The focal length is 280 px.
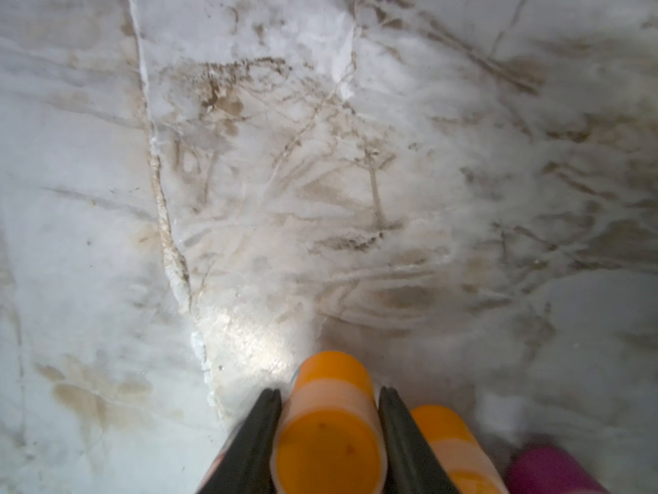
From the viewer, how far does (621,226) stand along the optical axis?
0.114 metres

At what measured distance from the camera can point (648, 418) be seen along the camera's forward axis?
0.115 meters

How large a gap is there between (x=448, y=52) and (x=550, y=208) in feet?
0.246

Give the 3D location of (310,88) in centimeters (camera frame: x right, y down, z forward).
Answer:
(-0.8, -6.5, 12.2)

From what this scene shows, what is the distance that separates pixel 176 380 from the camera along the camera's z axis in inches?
5.13

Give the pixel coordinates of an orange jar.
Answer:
[328,449]

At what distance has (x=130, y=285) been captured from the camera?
0.430 ft

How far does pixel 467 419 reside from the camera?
12.1 centimetres

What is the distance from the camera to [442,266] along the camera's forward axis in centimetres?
12.0

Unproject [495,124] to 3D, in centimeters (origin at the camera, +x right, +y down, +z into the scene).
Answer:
(7.1, -4.9, 11.7)

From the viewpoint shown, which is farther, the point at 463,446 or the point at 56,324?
the point at 56,324

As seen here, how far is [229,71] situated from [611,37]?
0.532 ft

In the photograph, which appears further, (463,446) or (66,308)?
(66,308)

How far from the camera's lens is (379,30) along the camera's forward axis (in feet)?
0.391

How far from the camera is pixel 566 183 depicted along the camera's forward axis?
0.378ft

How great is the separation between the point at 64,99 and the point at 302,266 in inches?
5.33

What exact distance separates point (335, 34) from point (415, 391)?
0.150 metres
